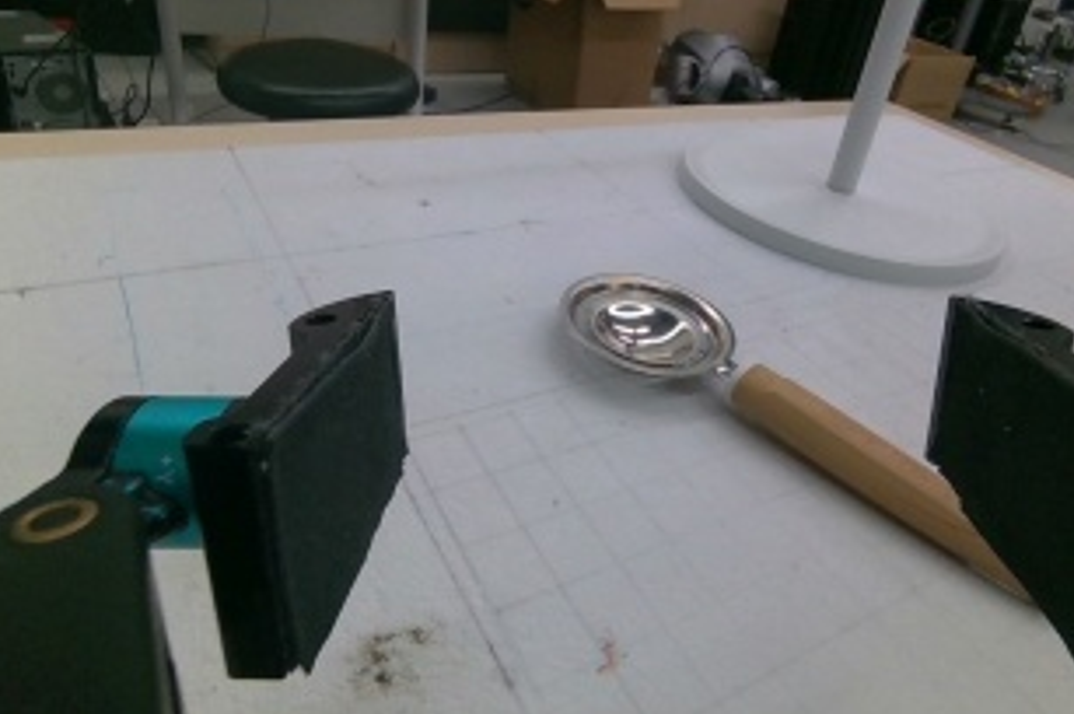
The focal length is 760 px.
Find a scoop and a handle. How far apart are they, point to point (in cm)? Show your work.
Scoop: at (638, 320), depth ≈ 32.5 cm
Handle: at (778, 404), depth ≈ 27.4 cm
Gap across the image ≈ 5.6 cm
Depth gap = 32.5 - 27.4 = 5.1 cm
Total distance = √(gap across the image² + depth gap²) = √(5.6² + 5.1²) = 7.6 cm
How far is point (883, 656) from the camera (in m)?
0.211
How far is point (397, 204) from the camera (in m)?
0.401
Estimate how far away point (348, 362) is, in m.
0.083
